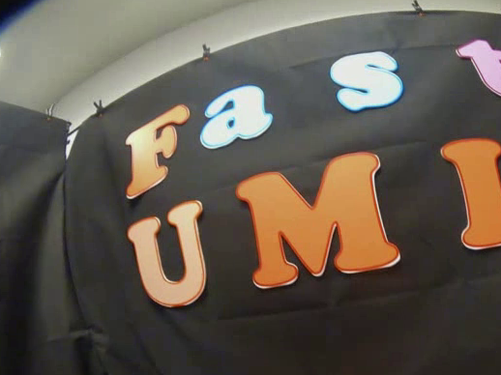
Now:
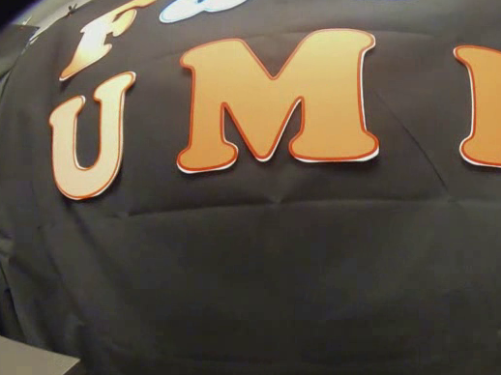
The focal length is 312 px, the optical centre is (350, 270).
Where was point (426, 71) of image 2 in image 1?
[423, 177]
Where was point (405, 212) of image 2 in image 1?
[431, 297]
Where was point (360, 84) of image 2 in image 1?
[376, 203]
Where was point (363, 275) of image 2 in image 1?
[408, 350]
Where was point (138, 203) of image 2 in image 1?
[224, 310]
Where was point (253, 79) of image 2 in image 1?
[297, 209]
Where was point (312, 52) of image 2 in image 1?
[336, 181]
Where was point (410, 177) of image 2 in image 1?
[429, 271]
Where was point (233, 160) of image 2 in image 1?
[295, 277]
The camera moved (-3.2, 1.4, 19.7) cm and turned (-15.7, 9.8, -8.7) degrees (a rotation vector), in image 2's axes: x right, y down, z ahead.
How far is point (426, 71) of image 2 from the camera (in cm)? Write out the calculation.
Same point in image 1: (423, 177)
Lens distortion: too large to triangulate
Estimated depth ≈ 46.9 cm
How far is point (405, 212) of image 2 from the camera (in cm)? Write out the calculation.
Same point in image 1: (431, 297)
Lens distortion: too large to triangulate
Estimated depth ≈ 56.2 cm
